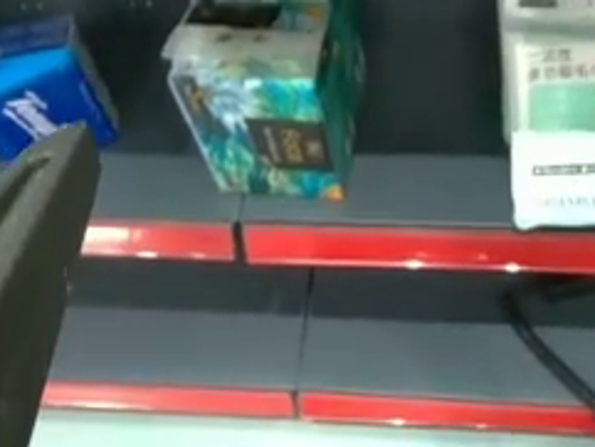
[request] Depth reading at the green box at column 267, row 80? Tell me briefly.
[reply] It's roughly 67.1 cm from the lens.
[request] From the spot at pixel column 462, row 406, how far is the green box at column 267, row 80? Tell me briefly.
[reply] They're about 57.9 cm apart.
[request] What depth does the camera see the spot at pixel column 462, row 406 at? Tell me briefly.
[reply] About 105.8 cm.
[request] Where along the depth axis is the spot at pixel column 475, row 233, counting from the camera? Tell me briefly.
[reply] Maybe 77.1 cm.
